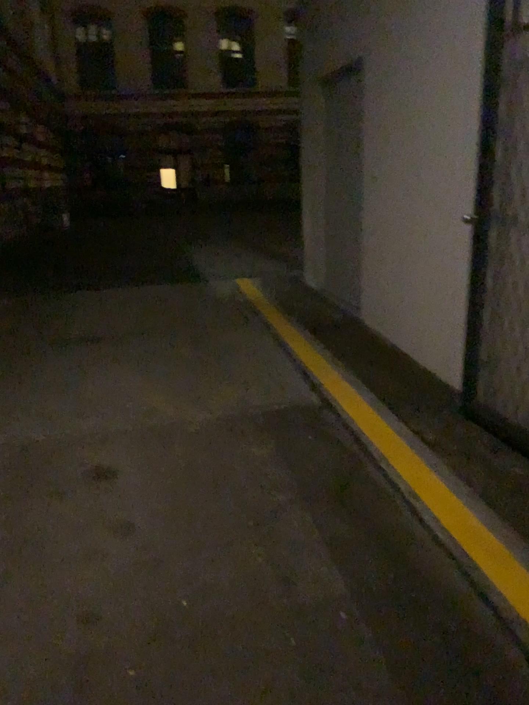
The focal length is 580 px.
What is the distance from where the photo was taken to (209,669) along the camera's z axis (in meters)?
1.78

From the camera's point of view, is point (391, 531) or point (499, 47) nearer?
point (391, 531)

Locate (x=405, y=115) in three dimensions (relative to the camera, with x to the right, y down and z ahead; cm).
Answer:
(98, -159, 403)

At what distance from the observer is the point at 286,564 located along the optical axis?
2244 mm

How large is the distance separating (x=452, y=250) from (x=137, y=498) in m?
2.32

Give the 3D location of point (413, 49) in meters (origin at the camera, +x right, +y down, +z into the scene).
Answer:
(0.99, -1.95, 3.84)

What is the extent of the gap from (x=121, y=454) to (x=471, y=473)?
1.80m

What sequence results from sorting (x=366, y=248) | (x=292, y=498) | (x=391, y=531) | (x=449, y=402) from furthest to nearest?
(x=366, y=248), (x=449, y=402), (x=292, y=498), (x=391, y=531)

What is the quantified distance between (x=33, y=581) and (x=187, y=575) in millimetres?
590

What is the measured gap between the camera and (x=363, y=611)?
2.00 meters

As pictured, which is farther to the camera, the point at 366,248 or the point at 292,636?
the point at 366,248

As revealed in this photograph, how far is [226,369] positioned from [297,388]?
2.12 ft

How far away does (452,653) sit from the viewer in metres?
1.81

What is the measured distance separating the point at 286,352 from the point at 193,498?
205 cm

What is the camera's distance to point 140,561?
229cm

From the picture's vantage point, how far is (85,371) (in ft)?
14.5

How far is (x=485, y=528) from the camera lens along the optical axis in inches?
91.5

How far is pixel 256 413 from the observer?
361 centimetres

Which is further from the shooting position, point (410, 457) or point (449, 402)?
point (449, 402)

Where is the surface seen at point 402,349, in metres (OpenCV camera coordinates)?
(1.04, 0.04, 4.36)

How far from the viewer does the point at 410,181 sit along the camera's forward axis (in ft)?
13.2

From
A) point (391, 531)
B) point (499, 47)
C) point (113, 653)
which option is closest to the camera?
point (113, 653)

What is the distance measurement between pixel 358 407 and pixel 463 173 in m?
1.48
